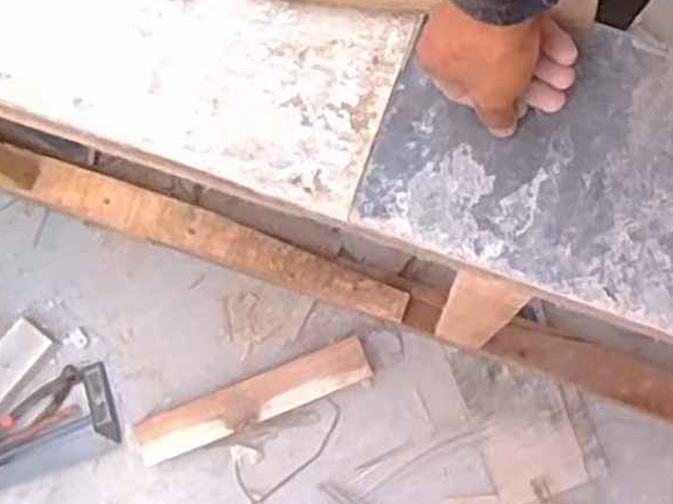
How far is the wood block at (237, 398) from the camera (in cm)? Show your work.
Edges: (135, 448), (368, 356)
Actual size ≈ 32.5 cm
Size in pixels = √((368 - 135)² + (448 - 356)²) = 251 px
Focal length ≈ 850 px
Distance = focal length × actual size / size in pixels = 850 × 32.5 / 251 = 110.1 cm
